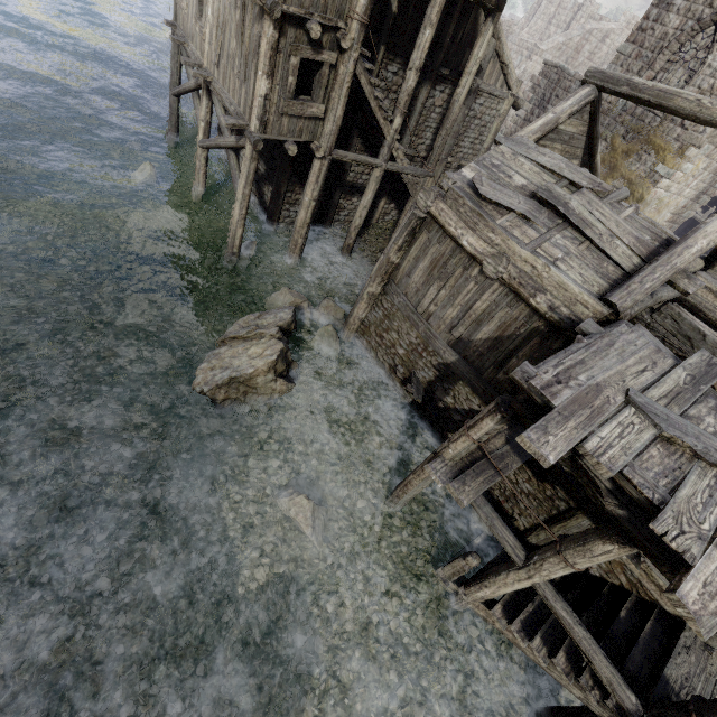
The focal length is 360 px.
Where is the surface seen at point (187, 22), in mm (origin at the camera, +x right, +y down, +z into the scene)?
(-6281, -12335, 13180)

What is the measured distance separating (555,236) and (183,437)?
366 inches

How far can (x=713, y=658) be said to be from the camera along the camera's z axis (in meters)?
5.98

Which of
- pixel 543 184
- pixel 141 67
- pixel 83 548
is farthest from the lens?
pixel 141 67

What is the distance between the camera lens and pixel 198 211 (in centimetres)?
1477

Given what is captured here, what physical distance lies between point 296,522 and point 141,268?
31.1 feet

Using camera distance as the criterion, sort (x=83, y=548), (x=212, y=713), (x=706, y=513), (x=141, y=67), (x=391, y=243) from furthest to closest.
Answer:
(x=141, y=67)
(x=391, y=243)
(x=83, y=548)
(x=212, y=713)
(x=706, y=513)

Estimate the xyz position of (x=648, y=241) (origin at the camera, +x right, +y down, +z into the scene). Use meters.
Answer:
(5.67, -2.29, 7.02)

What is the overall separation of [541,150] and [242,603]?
37.7 feet

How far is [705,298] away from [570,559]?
30.3ft

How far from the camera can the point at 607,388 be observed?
5.16m

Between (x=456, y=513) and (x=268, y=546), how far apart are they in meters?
4.64

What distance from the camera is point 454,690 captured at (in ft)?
22.1

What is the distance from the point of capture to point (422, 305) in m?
9.38

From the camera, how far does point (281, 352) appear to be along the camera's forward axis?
345 inches

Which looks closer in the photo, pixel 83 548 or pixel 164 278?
pixel 83 548

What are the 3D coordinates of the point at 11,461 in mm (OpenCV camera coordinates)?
(-6831, 2019, 7062)

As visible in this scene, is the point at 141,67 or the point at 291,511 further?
the point at 141,67

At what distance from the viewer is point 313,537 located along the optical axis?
7.57 meters

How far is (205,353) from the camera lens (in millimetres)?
10219

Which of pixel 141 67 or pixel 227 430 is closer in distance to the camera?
pixel 227 430

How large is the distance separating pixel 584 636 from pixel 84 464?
9.64m

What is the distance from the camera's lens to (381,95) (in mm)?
10859
